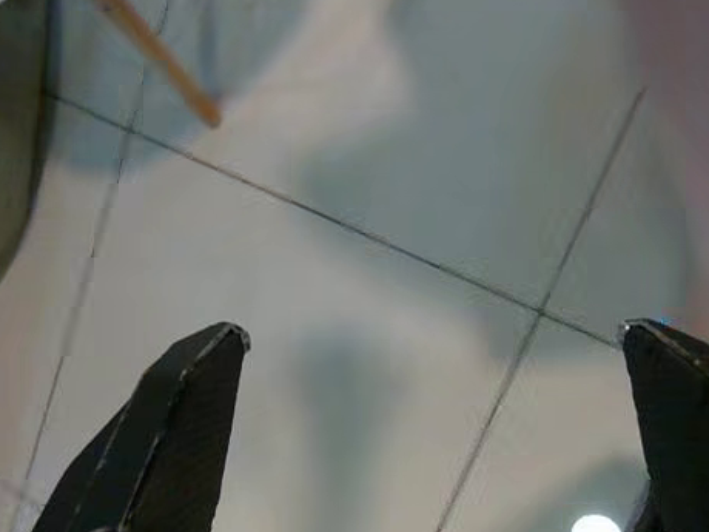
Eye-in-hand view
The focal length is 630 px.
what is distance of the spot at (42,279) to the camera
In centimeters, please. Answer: 89.9 cm
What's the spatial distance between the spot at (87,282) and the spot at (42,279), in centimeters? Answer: 8.1 cm
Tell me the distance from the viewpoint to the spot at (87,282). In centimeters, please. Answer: 86.6 cm
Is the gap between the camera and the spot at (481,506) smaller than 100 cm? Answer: yes
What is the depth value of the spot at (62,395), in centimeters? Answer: 87.5 cm
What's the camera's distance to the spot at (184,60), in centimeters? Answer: 81.6 cm
